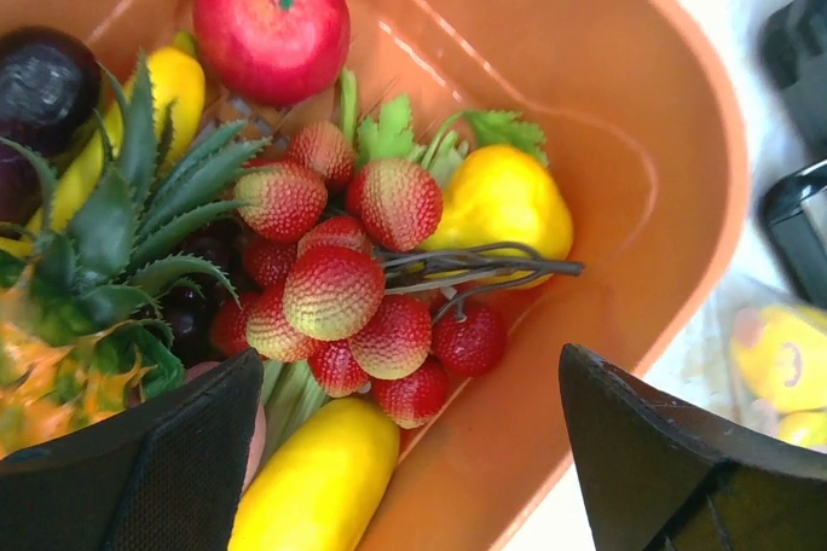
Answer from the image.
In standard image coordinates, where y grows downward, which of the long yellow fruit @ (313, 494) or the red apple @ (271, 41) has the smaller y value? the red apple
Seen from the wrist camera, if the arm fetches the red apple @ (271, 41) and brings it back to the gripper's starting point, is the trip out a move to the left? yes
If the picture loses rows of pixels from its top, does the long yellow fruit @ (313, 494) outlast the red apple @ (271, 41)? yes
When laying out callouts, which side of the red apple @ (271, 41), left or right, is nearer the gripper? right
